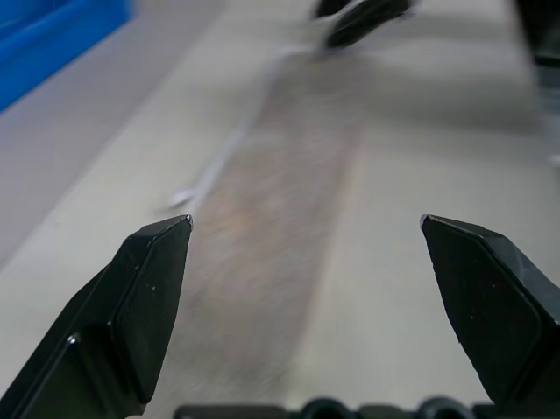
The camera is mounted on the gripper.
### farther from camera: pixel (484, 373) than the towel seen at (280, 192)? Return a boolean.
False

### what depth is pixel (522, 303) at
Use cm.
6.2 centimetres

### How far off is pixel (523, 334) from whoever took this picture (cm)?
6.2 centimetres

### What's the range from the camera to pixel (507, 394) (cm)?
6.6 centimetres

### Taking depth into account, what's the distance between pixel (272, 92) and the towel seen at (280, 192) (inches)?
4.9 inches

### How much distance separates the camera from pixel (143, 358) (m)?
0.066 metres

